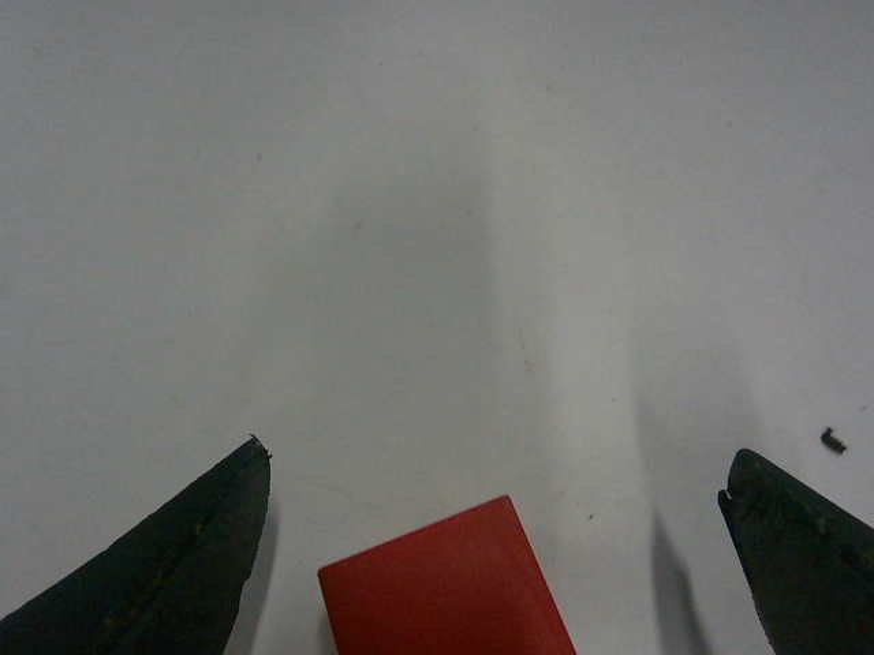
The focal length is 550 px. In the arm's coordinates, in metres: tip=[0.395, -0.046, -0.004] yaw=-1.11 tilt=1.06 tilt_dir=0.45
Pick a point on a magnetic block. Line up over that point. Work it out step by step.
Magnetic block: pixel (444, 586)
Going straight down, the gripper lands at: (486, 504)
Error right in the picture ≈ -0.009 m
Error up in the picture ≈ -0.021 m
Picture right, in the arm's axes = (cos(yaw), sin(yaw)) = (cos(-1.11), sin(-1.11)) = (0.445, -0.896)
Picture up, in the arm's axes = (-sin(yaw), cos(yaw)) = (0.896, 0.445)
Move = error right × picture right + error up × picture up = -0.009 × (0.445, -0.896) + (-0.021) × (0.896, 0.445) = (-0.023, -0.001) m
Target = tip + move = (0.395, -0.046) + (-0.023, -0.001) = (0.372, -0.047) m
Distance to move = √((-0.023)² + (-0.001)²) = 0.023 m
Already lined up (within 0.02 m)? 0.023 ≥ 0.02, so no
